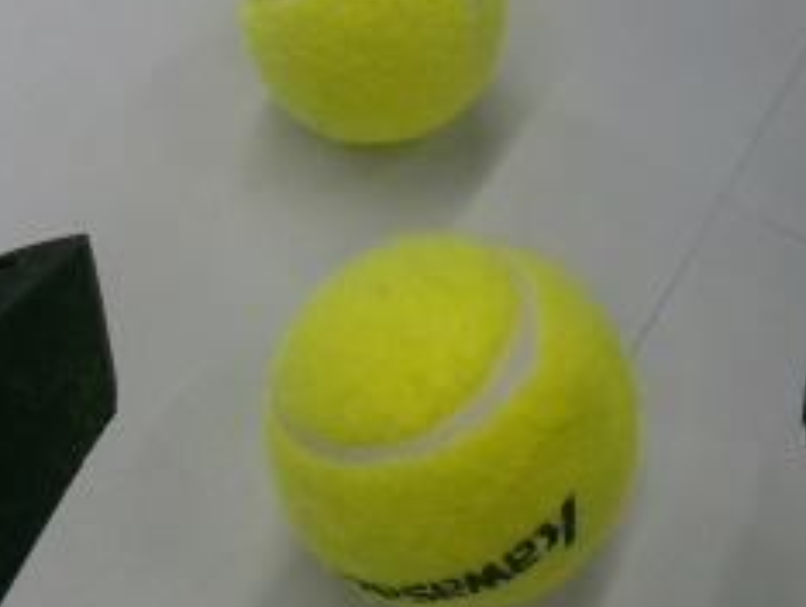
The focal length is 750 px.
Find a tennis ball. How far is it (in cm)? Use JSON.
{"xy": [452, 398], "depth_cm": 10.7}
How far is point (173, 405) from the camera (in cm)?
17.3
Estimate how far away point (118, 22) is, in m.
0.233
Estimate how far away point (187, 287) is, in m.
0.188
